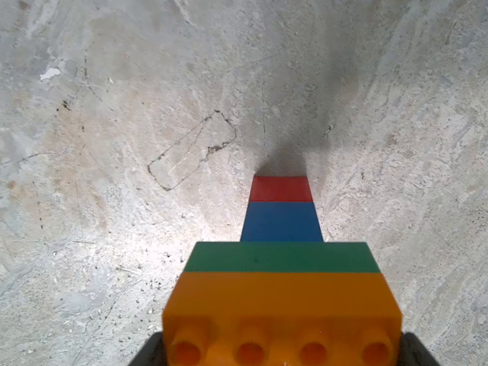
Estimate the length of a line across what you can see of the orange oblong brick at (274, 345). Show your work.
Physical size ≈ 6.0 cm
Edge pixels: (165, 345), (396, 347)
Size in pixels = √((396 − 165)² + (347 − 345)²) = 231 px
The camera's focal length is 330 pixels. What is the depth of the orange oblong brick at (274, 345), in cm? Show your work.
Distance from the camera = focal length × physical size / size in pixels = 330 × 6.0 / 231 = 8.6 cm
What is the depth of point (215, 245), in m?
0.113
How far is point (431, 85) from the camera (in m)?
0.189
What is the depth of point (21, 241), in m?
0.203
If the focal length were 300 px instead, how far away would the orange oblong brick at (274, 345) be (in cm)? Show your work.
Distance from the camera = focal length × physical size / size in pixels = 300 × 6.0 / 231 = 7.8 cm
